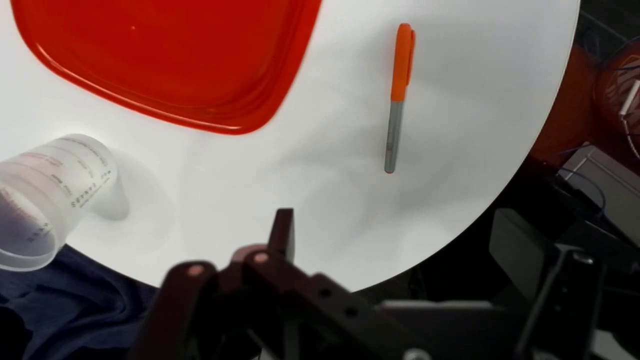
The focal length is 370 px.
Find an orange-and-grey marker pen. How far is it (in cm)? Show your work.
Location: (399, 95)
Opposite edges: (390, 173), (407, 23)
Size in the image = √((407 − 390)² + (173 − 23)²) = 151 px
Physical size ≈ 14.3 cm
Distance from the camera = focal length × physical size ÷ size in the image = 370 × 14.3 ÷ 151 = 35.0 cm
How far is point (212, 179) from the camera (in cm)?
39.5
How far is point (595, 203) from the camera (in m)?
0.89
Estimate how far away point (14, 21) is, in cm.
32.6
